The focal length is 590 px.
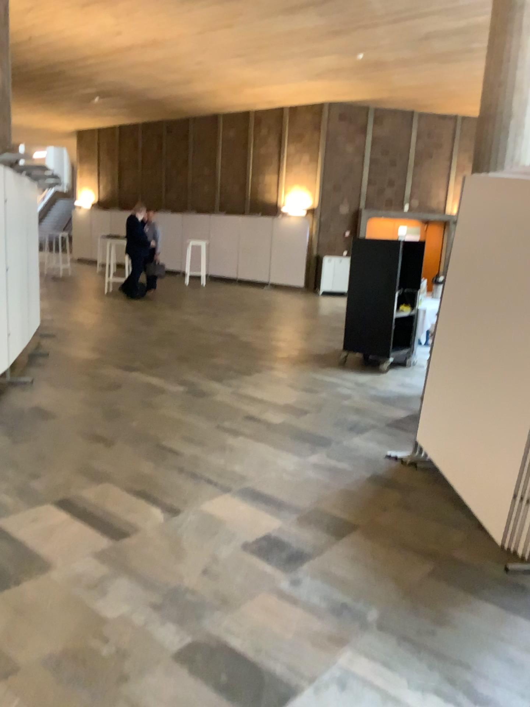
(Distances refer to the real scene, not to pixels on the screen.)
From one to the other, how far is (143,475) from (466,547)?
1.90 m

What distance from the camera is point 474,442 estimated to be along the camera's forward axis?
3.26 metres

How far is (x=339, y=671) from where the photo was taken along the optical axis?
207 centimetres

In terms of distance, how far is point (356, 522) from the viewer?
10.4 ft

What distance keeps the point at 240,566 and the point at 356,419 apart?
2.42m

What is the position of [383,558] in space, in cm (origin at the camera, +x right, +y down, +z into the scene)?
(57, 100, 283)

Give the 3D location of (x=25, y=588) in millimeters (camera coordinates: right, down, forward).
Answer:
(-997, 978, 2418)

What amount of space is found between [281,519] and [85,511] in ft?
3.43

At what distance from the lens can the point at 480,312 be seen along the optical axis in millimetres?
3279

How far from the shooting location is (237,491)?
3.46 m

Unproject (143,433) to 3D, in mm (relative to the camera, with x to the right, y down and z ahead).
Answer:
(-900, 603, 4297)

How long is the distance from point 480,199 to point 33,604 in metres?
3.01

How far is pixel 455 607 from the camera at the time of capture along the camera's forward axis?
2477 mm

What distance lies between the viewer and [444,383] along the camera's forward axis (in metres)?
3.72

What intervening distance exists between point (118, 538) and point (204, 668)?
982 mm

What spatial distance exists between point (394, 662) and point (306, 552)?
78 centimetres

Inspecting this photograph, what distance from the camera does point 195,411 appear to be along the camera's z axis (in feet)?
15.9

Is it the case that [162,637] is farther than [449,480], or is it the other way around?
[449,480]

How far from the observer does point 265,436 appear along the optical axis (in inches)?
173
